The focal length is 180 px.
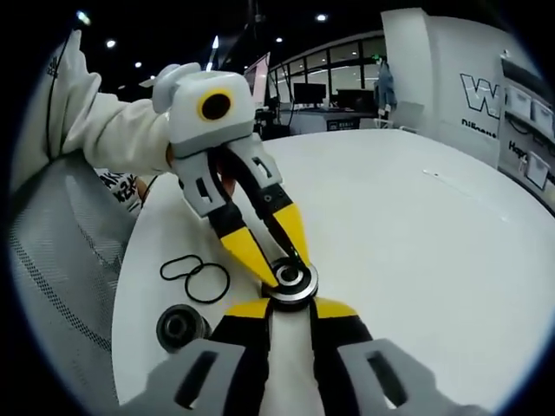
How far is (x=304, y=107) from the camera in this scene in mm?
2439

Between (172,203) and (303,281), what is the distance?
0.279 metres

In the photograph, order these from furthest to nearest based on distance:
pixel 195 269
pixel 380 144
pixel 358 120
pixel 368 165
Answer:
pixel 358 120 → pixel 380 144 → pixel 368 165 → pixel 195 269

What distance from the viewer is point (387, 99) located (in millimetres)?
1716

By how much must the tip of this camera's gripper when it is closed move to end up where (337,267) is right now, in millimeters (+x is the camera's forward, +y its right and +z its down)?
(27, 42, -14)

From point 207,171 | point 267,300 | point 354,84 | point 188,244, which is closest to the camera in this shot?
point 267,300

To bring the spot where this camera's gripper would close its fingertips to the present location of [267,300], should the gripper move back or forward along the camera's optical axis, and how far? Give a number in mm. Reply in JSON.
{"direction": "back", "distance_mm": 23}

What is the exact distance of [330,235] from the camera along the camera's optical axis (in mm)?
188

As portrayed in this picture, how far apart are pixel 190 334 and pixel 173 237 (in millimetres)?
149

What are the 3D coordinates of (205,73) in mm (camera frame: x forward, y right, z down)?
(104, -64, -112)

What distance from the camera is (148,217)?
9.96 inches

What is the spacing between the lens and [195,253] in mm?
180

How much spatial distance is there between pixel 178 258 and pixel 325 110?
7.810 ft

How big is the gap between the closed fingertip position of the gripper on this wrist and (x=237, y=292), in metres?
0.046

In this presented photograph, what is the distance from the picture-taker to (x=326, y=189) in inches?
10.70

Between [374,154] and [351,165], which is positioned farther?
[374,154]

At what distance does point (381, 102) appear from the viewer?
1.810 meters

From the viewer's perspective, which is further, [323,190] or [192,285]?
[323,190]

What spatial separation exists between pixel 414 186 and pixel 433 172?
0.133 metres

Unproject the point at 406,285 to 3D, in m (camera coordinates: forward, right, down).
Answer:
(0.123, 0.103, 0.062)

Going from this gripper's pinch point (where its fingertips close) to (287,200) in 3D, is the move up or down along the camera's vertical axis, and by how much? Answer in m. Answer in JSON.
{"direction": "up", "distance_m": 0.071}

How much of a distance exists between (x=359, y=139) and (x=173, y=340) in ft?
2.191

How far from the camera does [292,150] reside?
0.469 m

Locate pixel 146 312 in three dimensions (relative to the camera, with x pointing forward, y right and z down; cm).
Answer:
(11.4, -12.8, 9.2)

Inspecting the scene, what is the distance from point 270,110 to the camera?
66.2 centimetres

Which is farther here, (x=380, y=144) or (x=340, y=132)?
(x=340, y=132)

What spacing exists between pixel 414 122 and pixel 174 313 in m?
2.492
